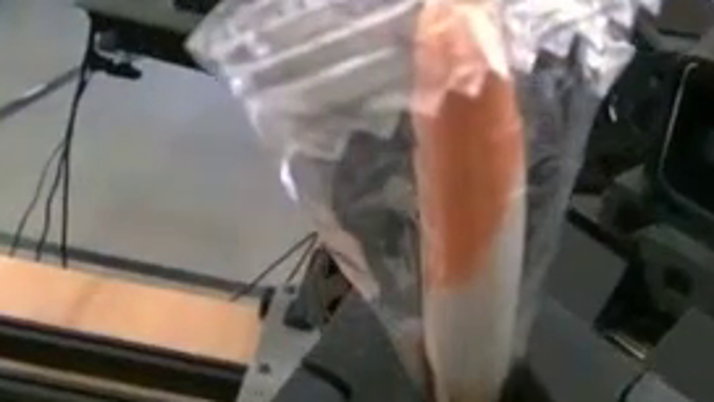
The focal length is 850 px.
Estimate the camera's range to pixel 544,313.
A) 4.3 cm B) 17.8 cm C) 8.8 cm
-> C
Camera-wise, pixel 586,208 or pixel 145,158, which is closer?
A) pixel 145,158 B) pixel 586,208
-> B
How far does the camera sit from pixel 211,387?
A) 102.8 cm B) 194.7 cm C) 368.5 cm D) 54.3 cm
-> D
If I drew a straight line from pixel 473,72 to pixel 211,387, how long would it be?
A) 72.4 cm B) 104.4 cm C) 34.8 cm D) 50.2 cm
-> D
Which would the camera see as farther away: pixel 195,179 or pixel 108,361?
A) pixel 195,179 B) pixel 108,361
-> A
